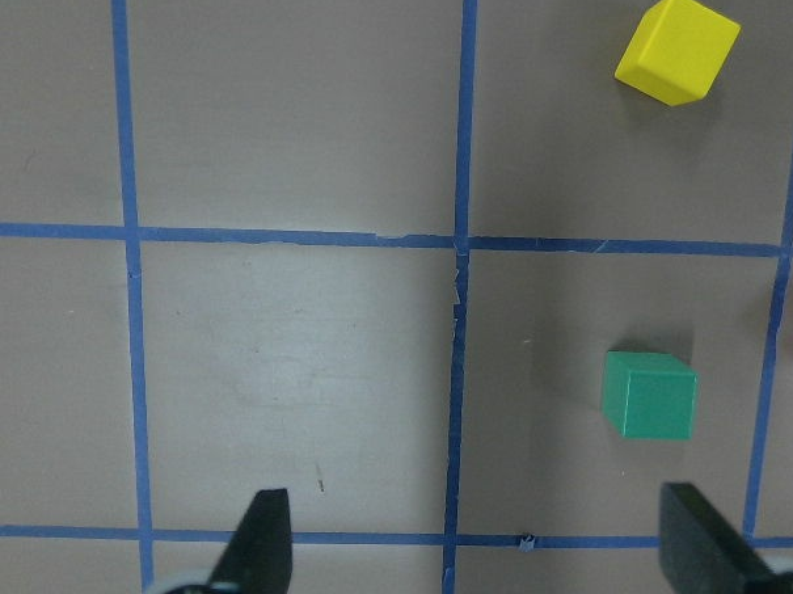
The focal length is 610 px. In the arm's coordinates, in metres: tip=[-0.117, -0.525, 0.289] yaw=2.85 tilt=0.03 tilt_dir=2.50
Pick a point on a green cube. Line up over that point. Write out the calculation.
Green cube: pixel (648, 387)
Where the gripper would land: (431, 310)
Error right in the picture ~ 0.145 m
Error up in the picture ~ -0.049 m
Picture right, in the arm's axes = (cos(yaw), sin(yaw)) = (cos(2.85), sin(2.85)) = (-0.958, 0.287)
Picture up, in the arm's axes = (-sin(yaw), cos(yaw)) = (-0.287, -0.958)
Move = error right * picture right + error up * picture up = 0.145 * (-0.958, 0.287) + (-0.049) * (-0.287, -0.958) = (-0.125, 0.089) m
Goal = tip + move = (-0.117, -0.525) + (-0.125, 0.089) = (-0.242, -0.436) m
Length of the move = sqrt((-0.125)**2 + 0.089**2) = 0.153 m
Already lined up (within 0.02 m)? 0.153 >= 0.02, so no
